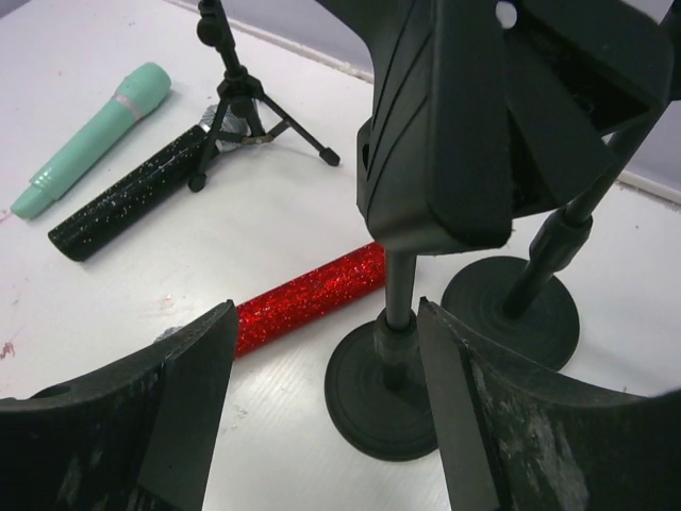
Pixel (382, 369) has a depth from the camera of 0.318 metres.
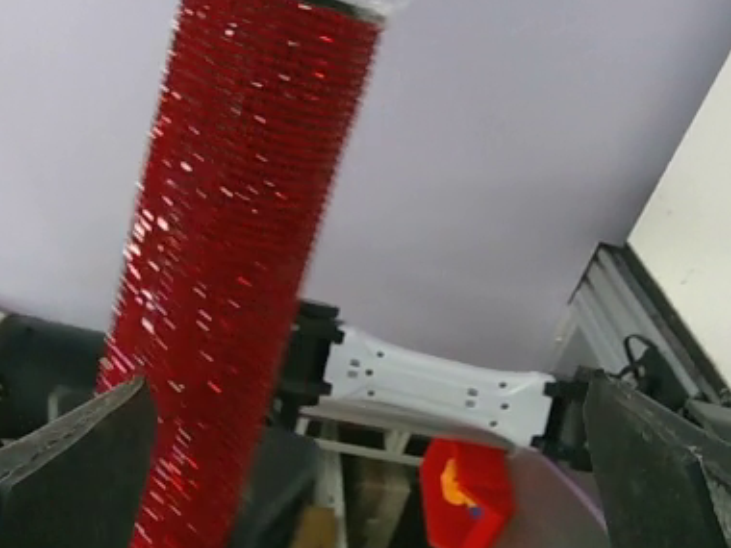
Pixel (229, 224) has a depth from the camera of 0.149 metres.
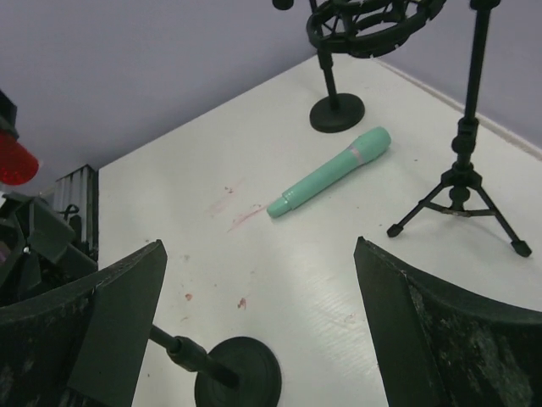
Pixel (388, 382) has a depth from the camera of 0.109 metres.
